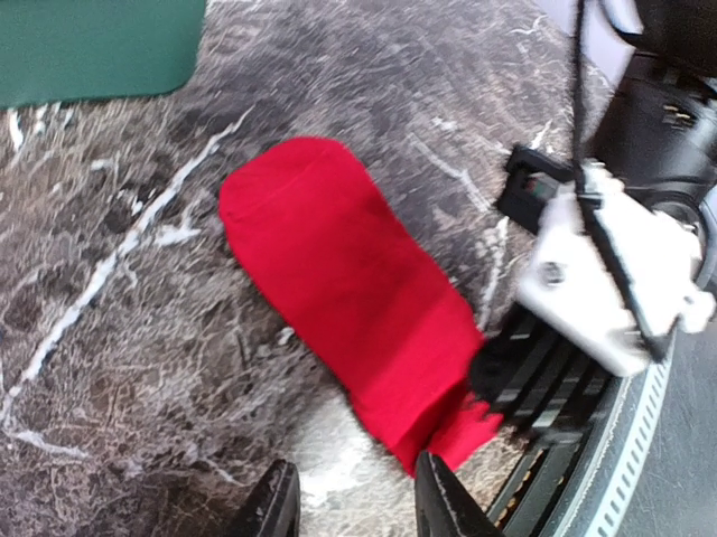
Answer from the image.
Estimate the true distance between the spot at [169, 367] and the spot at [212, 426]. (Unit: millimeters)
Best guess: 29mm.
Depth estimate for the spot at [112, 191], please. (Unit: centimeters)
I'd estimate 15.2cm.
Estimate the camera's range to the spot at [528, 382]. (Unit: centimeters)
It's 7.4cm away.
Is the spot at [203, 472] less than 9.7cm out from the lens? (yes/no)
no
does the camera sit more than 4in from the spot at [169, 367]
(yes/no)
yes
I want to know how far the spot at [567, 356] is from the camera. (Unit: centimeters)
I'd estimate 7.4cm.
